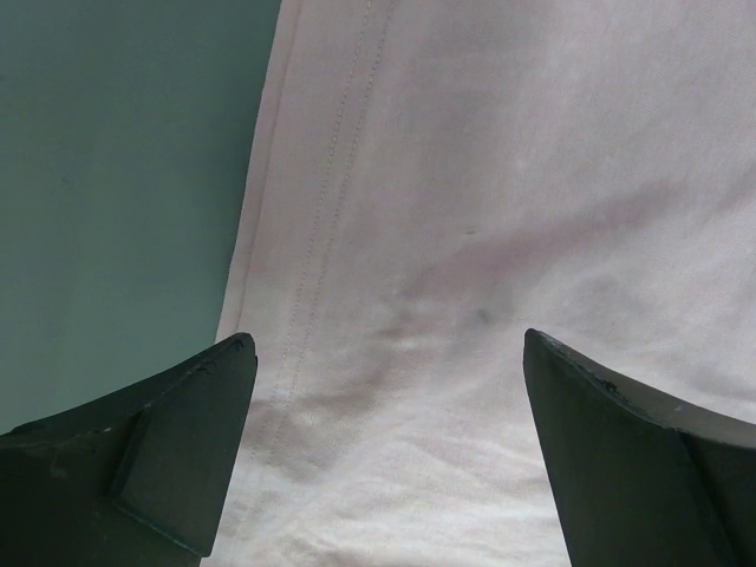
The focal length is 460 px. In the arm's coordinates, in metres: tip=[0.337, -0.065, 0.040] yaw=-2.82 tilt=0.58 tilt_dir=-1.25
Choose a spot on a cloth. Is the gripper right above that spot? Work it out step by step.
Cloth: pixel (478, 171)
Spot straight below the gripper: (387, 317)
Offset right in the picture ≈ 0.030 m
Offset up in the picture ≈ 0.053 m
Picture right, in the arm's axes = (cos(yaw), sin(yaw)) = (cos(-2.82), sin(-2.82)) = (-0.949, -0.316)
Picture up, in the arm's axes = (-sin(yaw), cos(yaw)) = (0.316, -0.949)
Move = offset right × picture right + offset up × picture up = 0.030 × (-0.949, -0.316) + 0.053 × (0.316, -0.949) = (-0.012, -0.060) m
Target = tip + move = (0.337, -0.065) + (-0.012, -0.060) = (0.325, -0.125) m
Length of the move = √((-0.012)² + (-0.060)²) = 0.061 m
Lined up (within 0.02 m)? 0.061 ≥ 0.02, so no
